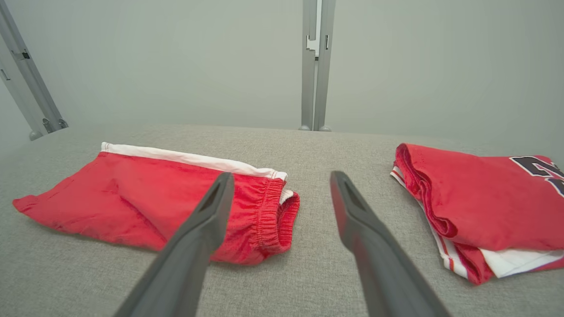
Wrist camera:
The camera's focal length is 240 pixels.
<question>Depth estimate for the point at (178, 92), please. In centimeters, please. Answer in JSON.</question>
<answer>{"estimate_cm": 79.5}</answer>
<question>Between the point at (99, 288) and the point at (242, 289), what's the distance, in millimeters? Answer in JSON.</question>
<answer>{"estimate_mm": 136}</answer>
